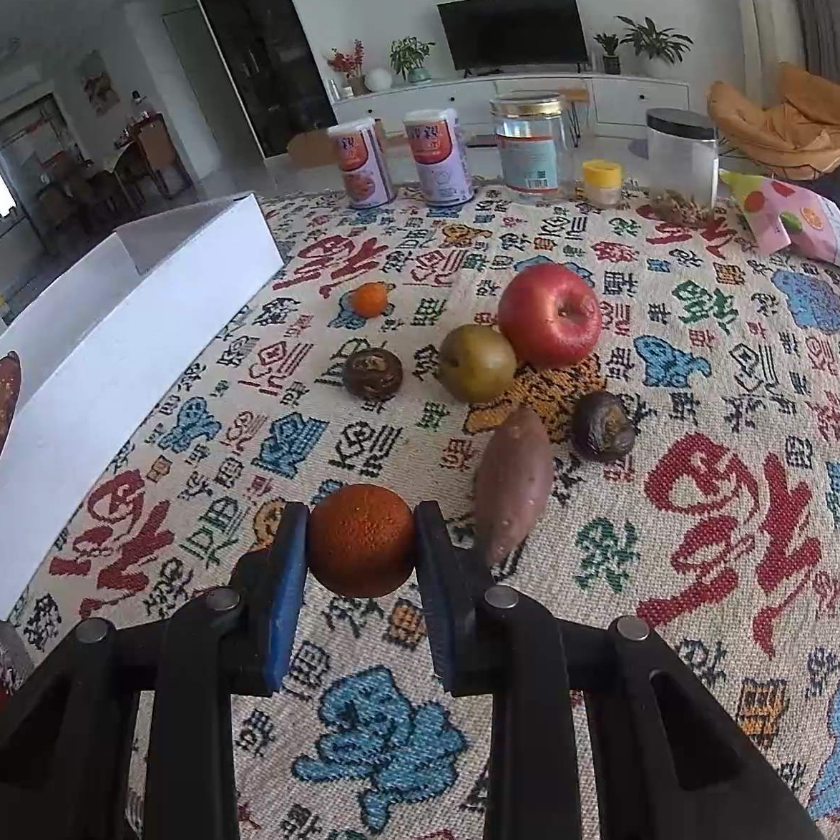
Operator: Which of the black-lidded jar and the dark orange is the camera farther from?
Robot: the black-lidded jar
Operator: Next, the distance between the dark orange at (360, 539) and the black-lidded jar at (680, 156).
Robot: 47.5 cm
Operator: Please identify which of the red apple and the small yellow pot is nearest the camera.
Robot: the red apple
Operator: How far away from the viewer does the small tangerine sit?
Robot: 36.0 cm
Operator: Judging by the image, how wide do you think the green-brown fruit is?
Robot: 4.7 cm
